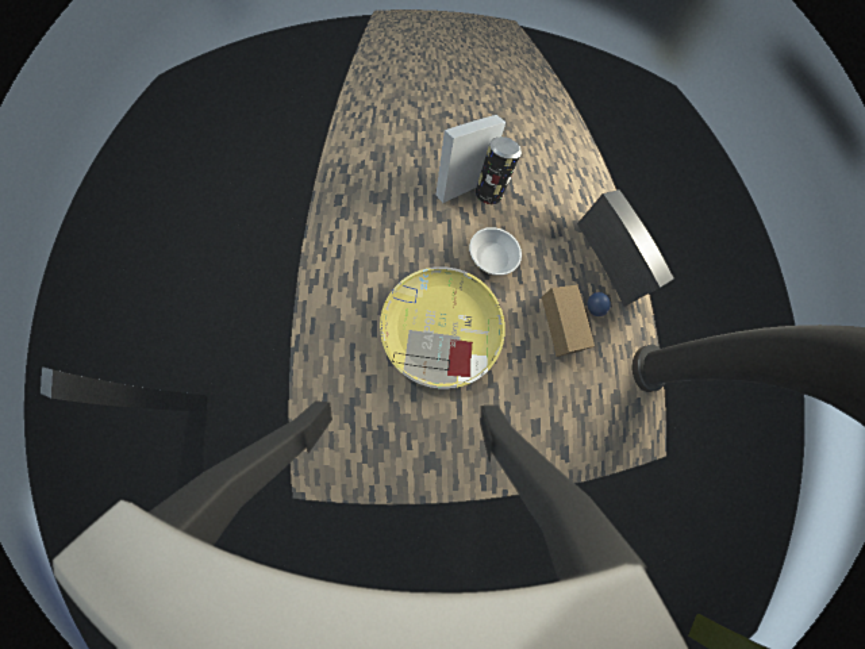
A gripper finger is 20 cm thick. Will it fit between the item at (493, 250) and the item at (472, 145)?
No
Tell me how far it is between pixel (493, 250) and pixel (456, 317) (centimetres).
14
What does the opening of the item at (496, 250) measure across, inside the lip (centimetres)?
8
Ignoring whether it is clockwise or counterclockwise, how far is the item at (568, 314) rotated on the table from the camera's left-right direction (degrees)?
80
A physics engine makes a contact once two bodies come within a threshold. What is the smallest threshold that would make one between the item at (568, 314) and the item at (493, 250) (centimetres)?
6
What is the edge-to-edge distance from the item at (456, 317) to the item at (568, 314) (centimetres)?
8
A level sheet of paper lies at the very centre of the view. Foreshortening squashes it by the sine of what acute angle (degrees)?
75
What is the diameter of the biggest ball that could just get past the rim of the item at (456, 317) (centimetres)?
18
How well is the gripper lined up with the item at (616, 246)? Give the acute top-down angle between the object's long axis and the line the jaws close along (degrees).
66
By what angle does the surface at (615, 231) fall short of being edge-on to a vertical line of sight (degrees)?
0
